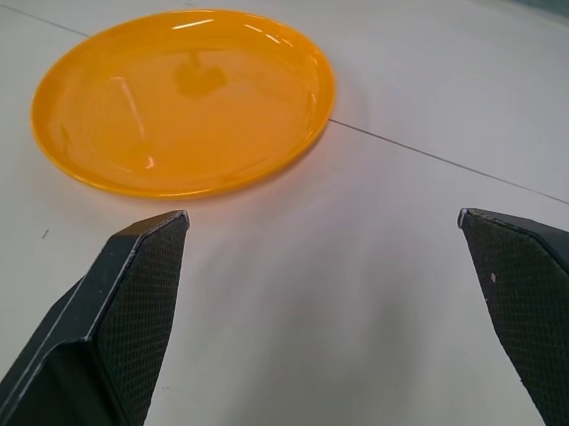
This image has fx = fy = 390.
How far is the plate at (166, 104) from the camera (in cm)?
26.4
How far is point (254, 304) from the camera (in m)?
0.19
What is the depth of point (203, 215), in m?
0.23
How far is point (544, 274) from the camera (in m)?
0.07
